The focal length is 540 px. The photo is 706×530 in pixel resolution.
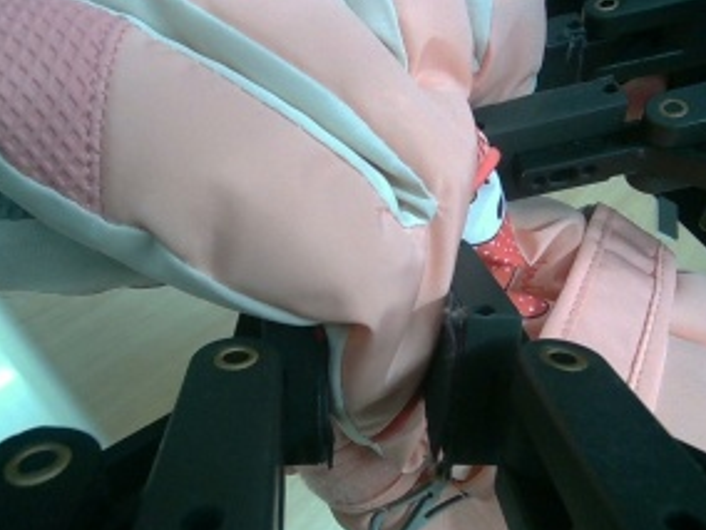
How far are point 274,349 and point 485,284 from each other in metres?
0.037

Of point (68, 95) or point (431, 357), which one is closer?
point (68, 95)

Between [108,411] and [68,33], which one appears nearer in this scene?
[68,33]

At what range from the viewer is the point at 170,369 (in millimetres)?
311

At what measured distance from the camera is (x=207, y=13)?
70 millimetres

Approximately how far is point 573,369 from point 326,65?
2.16 inches

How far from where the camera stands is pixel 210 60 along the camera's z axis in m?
0.072

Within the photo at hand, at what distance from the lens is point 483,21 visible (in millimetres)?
99

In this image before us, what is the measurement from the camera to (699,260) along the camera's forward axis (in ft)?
1.690

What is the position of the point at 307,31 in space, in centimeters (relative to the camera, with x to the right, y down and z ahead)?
(-0.7, -3.3, 7.6)

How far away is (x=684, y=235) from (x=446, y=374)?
531mm

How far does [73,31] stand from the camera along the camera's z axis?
2.63 inches

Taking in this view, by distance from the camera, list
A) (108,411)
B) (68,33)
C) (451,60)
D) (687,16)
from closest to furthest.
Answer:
1. (68,33)
2. (451,60)
3. (687,16)
4. (108,411)

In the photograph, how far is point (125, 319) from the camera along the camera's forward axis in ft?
1.028

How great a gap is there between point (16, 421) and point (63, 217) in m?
0.260

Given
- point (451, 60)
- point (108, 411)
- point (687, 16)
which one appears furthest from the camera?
point (108, 411)

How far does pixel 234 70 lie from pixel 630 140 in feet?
0.279

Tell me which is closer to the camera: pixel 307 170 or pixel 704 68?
pixel 307 170

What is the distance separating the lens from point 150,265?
0.256 feet

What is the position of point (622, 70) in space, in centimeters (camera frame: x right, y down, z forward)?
(6.7, -4.8, 13.7)

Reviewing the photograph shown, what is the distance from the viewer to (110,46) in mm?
68

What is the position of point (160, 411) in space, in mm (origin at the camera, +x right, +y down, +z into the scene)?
(-109, 83, 300)

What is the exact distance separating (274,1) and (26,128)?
37 mm
